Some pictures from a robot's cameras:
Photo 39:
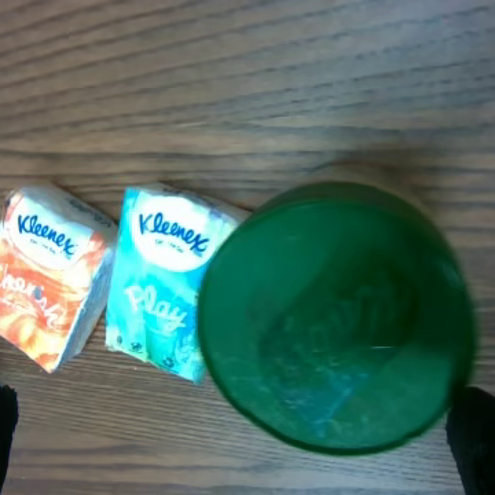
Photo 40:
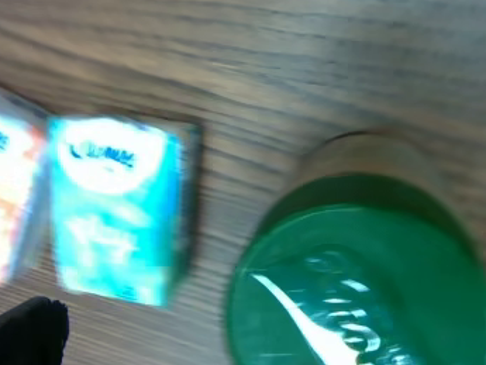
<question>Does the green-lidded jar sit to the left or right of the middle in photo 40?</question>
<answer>right</answer>
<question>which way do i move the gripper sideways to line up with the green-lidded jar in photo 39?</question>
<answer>right</answer>
